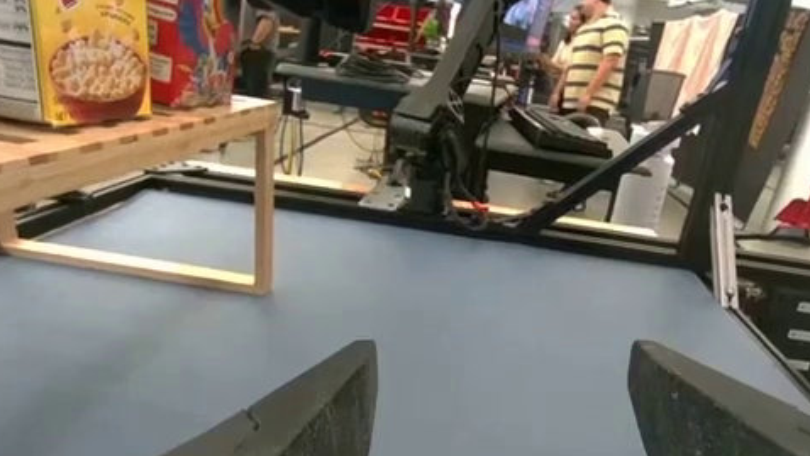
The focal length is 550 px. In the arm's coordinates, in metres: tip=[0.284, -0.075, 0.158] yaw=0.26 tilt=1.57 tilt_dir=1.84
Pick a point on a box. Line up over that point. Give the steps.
Box: at (49, 11)
Where the gripper would land: below the picture
Error right in the picture: about -0.193 m
Error up in the picture: about 0.154 m
Picture right, in the arm's axes = (cos(yaw), sin(yaw)) = (cos(0.26), sin(0.26)) = (0.966, 0.257)
Picture up, in the arm's axes = (-sin(yaw), cos(yaw)) = (-0.257, 0.966)
Move = error right * picture right + error up * picture up = -0.193 * (0.966, 0.257) + 0.154 * (-0.257, 0.966) = (-0.226, 0.099) m
Goal = tip + move = (0.284, -0.075) + (-0.226, 0.099) = (0.058, 0.024) m
Length of the move = sqrt((-0.226)^2 + 0.099^2) = 0.247 m
Lined up before the move (within 0.02 m)? 0.247 >= 0.02, so no
